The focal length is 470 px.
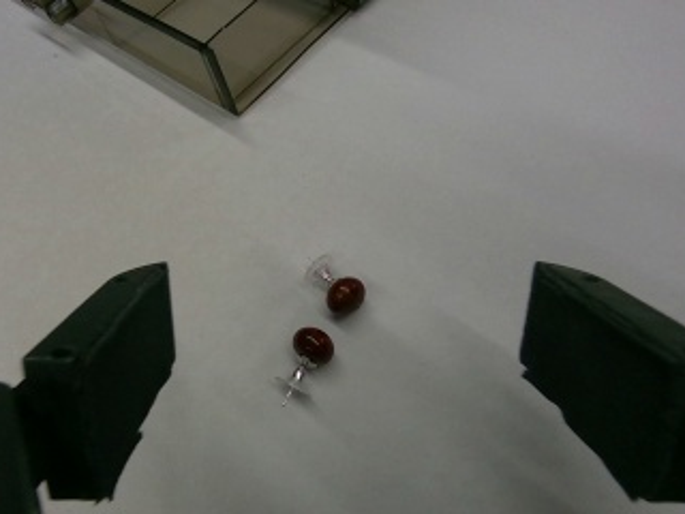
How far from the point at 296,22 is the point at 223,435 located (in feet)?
0.489

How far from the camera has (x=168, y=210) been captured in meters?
0.154

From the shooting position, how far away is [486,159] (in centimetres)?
15.5

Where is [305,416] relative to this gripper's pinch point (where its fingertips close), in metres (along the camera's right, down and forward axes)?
(-0.009, 0.034, 0.006)

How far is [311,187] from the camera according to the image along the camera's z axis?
154mm

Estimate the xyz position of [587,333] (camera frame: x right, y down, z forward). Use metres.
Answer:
(0.038, 0.012, 0.075)

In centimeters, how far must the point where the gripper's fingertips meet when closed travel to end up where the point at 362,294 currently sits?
1.6

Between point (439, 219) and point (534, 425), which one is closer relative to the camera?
point (534, 425)

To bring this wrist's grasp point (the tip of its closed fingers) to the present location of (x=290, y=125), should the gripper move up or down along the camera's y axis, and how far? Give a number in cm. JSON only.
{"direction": "up", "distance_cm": 5.5}

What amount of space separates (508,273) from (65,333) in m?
0.111

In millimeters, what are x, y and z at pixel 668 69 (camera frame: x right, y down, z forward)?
(111, -64, 168)

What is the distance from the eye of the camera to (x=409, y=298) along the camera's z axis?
5.21 inches

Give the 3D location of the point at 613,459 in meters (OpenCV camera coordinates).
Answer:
(0.040, 0.030, 0.072)

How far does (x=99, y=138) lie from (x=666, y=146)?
0.197 m

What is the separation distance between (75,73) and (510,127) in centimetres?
18.1

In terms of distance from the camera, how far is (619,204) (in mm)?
143

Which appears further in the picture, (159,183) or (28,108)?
(28,108)

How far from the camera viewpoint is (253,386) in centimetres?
12.3

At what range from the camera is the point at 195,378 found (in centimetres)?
12.5

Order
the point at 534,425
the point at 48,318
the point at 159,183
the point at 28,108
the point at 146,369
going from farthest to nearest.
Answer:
the point at 28,108 > the point at 159,183 > the point at 48,318 > the point at 534,425 > the point at 146,369

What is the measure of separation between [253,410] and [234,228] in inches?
2.29

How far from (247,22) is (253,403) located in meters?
0.124

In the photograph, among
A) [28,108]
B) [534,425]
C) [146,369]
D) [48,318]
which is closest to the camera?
[146,369]

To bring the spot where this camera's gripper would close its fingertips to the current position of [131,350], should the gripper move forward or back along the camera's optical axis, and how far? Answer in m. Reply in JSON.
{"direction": "back", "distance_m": 0.042}

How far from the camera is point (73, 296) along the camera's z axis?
0.460 feet

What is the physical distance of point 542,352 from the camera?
0.087 meters
